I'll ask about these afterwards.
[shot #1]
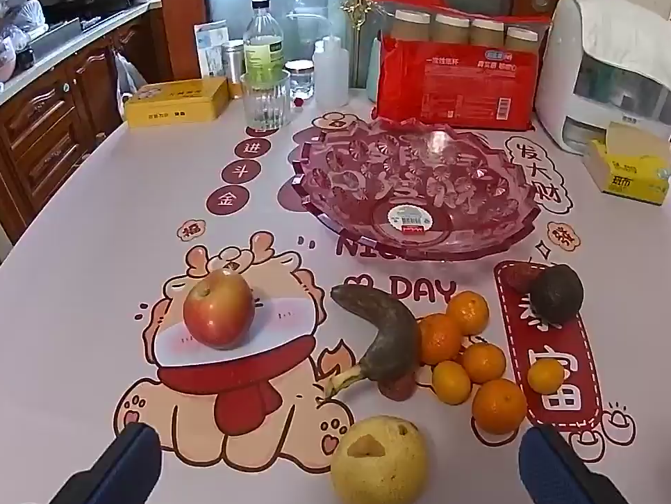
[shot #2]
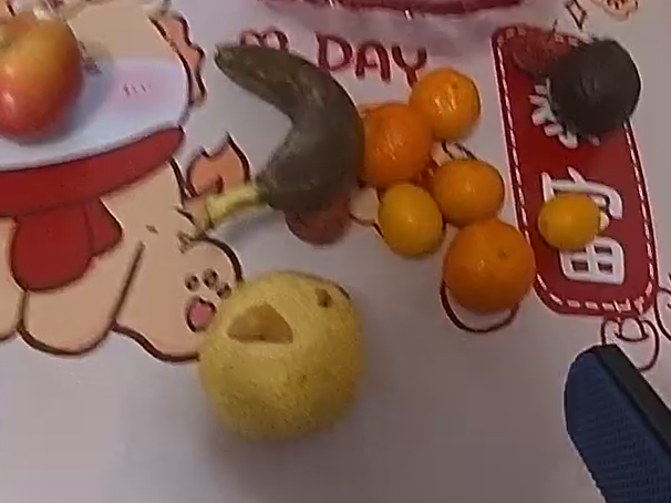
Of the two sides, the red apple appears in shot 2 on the left.
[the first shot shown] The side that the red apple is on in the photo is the left.
